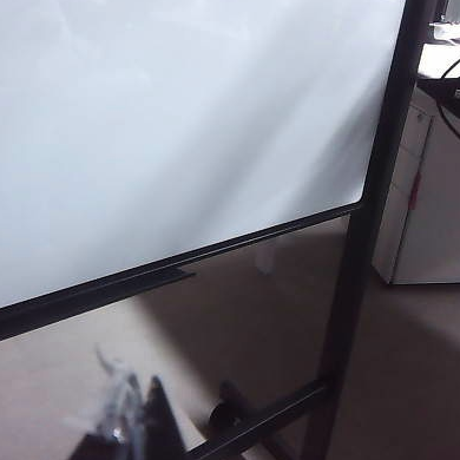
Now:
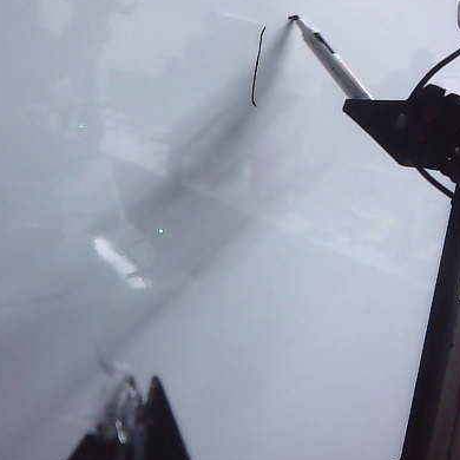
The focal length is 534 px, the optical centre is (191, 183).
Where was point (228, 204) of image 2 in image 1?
out of view
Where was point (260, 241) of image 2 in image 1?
out of view
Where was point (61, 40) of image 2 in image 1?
out of view
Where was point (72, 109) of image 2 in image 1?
out of view
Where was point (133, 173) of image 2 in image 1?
out of view
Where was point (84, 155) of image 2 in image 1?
out of view
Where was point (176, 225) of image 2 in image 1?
out of view
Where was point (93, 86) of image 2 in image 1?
out of view
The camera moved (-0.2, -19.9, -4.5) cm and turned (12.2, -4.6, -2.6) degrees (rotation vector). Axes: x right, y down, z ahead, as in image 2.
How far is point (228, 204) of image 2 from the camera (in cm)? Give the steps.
Match in image 1: out of view, so can't triangulate
Depth by eye ≈ 48.2 cm
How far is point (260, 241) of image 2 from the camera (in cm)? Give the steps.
Match in image 1: out of view, so can't triangulate
Depth by eye ≈ 51.4 cm
